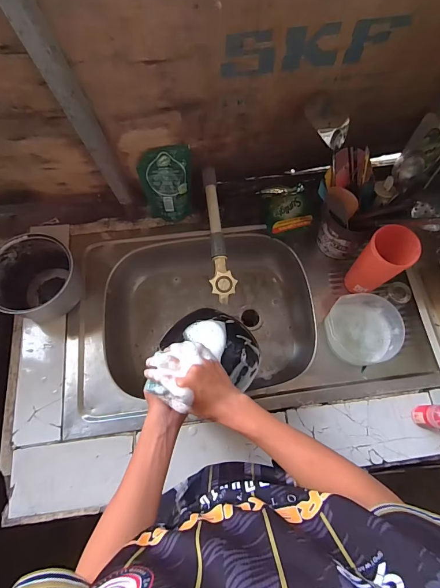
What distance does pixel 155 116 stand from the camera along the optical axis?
24.46 inches

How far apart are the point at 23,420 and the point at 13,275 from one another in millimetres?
309

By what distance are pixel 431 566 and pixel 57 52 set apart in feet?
2.266

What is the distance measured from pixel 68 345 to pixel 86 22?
1.850ft

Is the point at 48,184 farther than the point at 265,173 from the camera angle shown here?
No

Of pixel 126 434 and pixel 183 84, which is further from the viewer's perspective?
pixel 126 434

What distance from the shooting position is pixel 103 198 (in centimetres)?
86.6

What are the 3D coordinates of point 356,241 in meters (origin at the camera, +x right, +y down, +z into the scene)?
(0.307, -0.116, 0.724)

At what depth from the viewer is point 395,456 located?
0.618 m

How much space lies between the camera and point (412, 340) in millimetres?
728

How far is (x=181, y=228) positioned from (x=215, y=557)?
698 mm

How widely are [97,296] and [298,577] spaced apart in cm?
66.8

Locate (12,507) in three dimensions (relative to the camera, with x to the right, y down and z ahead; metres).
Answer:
(-0.381, 0.393, 0.621)

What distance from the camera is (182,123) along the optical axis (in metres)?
0.634

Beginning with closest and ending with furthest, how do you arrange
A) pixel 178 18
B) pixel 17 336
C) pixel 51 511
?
1. pixel 178 18
2. pixel 51 511
3. pixel 17 336

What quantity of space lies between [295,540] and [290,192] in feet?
2.346

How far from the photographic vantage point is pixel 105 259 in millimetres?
806

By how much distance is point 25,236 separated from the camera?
719 millimetres

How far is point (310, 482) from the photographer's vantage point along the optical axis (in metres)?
0.403

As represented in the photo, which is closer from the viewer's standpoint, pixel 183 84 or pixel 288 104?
pixel 183 84

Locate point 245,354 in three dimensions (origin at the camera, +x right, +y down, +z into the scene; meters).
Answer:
(0.044, 0.101, 0.552)

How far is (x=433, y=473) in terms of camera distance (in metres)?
0.827

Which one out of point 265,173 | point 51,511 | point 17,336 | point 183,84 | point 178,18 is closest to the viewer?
point 178,18
